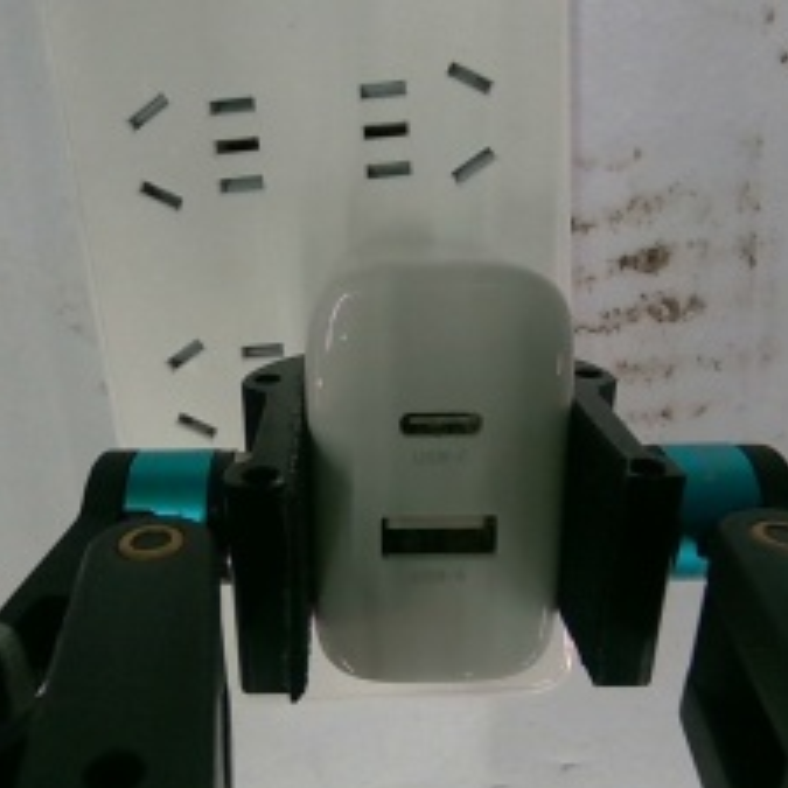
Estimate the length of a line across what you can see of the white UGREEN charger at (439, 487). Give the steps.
Actual size: about 5.6 cm
Opposite edges: (439, 264), (439, 681)
Size in pixels = 681 - 264 = 417 px
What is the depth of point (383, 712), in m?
0.19
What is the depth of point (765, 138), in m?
0.15
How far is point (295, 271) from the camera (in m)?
0.13
